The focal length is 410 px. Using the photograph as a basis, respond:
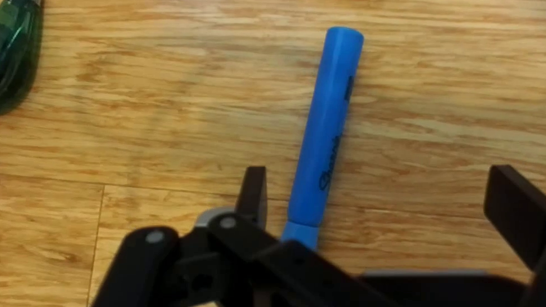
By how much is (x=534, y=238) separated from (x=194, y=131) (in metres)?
0.155

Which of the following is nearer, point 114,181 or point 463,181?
point 463,181

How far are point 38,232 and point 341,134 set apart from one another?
165mm

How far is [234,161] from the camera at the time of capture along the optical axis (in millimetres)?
207

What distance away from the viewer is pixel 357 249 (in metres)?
0.191

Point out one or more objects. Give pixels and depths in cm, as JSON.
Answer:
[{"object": "blue Sharpie marker", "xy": [323, 130], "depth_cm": 18.2}]

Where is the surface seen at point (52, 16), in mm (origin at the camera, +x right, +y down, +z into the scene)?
(-123, -77, 234)

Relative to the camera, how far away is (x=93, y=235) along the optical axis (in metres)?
0.217

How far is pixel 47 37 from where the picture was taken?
233 mm

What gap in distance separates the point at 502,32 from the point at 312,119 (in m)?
0.102

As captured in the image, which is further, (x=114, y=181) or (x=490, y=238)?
(x=114, y=181)

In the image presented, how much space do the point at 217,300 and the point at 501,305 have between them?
0.243ft

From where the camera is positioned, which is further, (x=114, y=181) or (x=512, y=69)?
(x=114, y=181)

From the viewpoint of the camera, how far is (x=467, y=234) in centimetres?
18.2

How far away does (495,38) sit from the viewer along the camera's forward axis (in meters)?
0.190

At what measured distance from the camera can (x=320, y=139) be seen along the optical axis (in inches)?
7.16

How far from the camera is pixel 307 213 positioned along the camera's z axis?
0.181 meters

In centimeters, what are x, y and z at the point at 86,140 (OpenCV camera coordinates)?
(-9.8, -0.7, 22.3)
